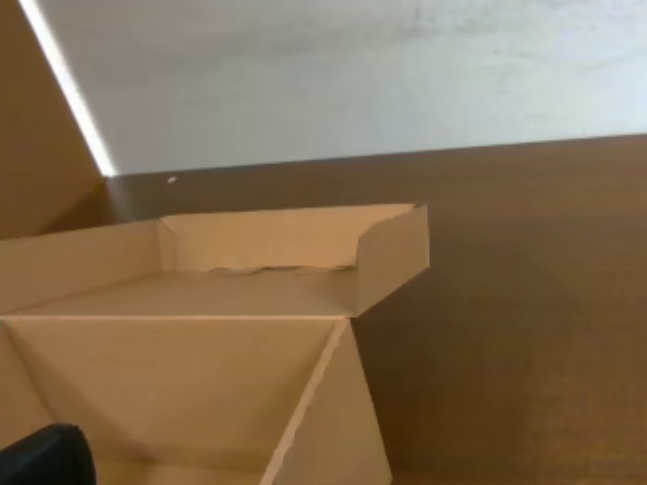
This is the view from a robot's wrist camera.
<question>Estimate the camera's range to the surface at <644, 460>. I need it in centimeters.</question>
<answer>Approximately 27.2cm</answer>
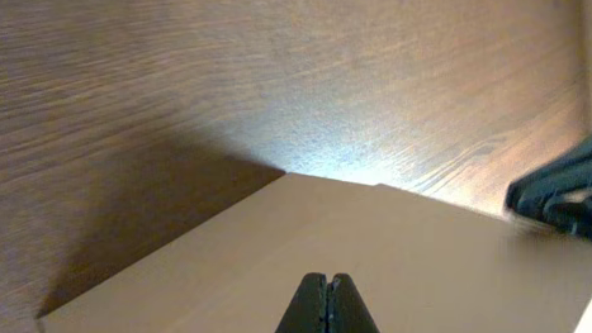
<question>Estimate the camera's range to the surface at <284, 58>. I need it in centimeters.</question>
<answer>Approximately 33.6cm</answer>
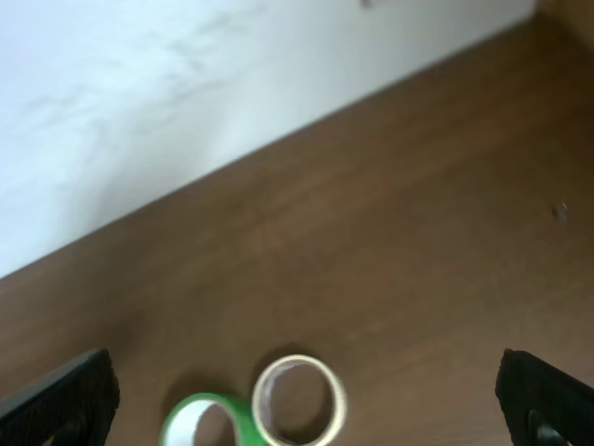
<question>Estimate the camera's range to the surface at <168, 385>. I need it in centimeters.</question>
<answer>Approximately 46.5cm</answer>
